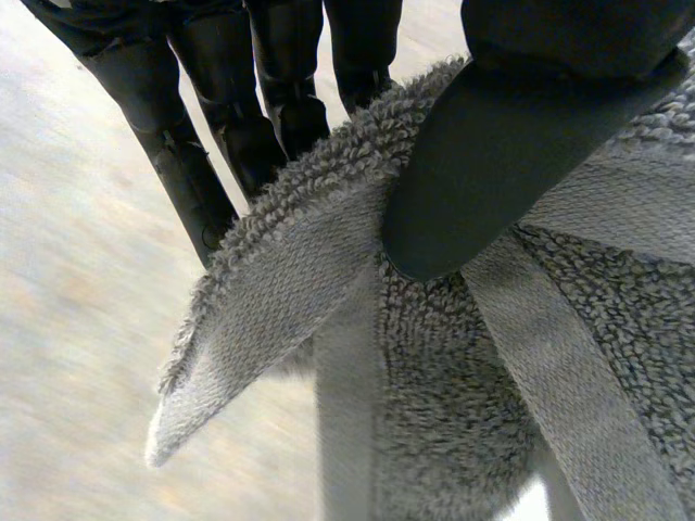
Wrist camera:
How far away does the point at (226, 447) sit from the point where this was shot, in cm?
About 51.4 cm.

How far away does the point at (104, 293) sit from the point where this was shot, in cm?
About 50.6 cm.

How far away does the point at (449, 36) sit from the point where this was shot, in cm?
About 68.6 cm.

